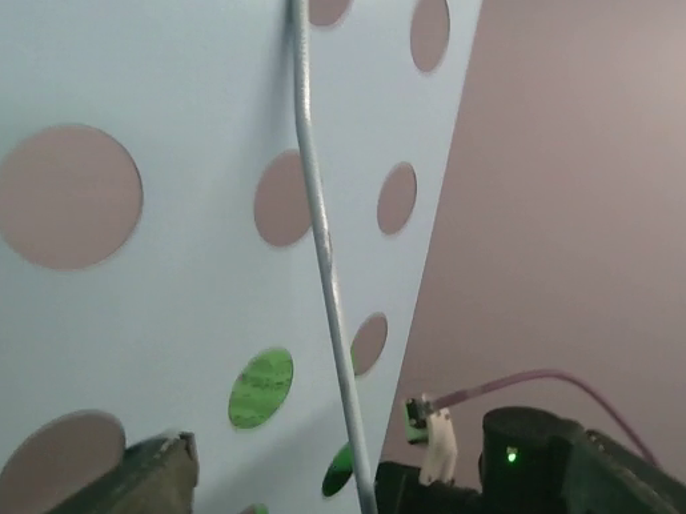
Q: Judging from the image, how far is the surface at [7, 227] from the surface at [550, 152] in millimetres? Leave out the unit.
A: 724
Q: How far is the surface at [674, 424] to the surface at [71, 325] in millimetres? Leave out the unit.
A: 762
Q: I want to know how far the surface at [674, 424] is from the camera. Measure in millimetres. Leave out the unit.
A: 641
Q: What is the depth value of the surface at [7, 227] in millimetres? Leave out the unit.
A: 69
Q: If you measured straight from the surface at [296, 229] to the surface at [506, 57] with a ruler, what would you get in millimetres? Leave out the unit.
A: 708
